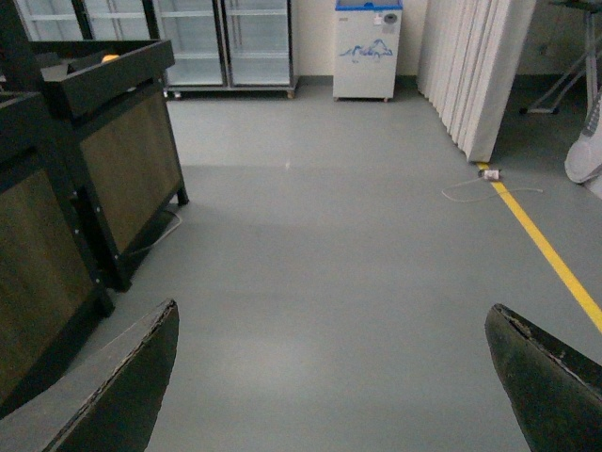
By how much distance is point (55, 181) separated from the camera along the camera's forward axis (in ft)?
3.25

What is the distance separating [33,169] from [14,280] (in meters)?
0.28

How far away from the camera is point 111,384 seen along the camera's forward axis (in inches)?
2.73

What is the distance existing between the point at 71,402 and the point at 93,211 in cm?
119.9

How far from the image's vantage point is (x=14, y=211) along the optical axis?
87.7 centimetres

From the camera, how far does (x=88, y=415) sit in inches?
2.51

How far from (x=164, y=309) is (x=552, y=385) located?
0.09 metres

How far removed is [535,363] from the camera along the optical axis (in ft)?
0.27

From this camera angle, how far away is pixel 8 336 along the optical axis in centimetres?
86.2

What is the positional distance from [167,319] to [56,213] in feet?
3.62

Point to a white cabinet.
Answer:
[367,52]

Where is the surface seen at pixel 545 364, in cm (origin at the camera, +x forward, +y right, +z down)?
(7.8, 5.2, 2.8)

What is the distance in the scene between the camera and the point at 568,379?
0.239 feet

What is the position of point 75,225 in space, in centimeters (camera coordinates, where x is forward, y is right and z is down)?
(106.5, -64.6, -1.5)

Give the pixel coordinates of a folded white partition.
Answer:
(466, 76)

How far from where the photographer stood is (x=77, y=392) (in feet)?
0.22
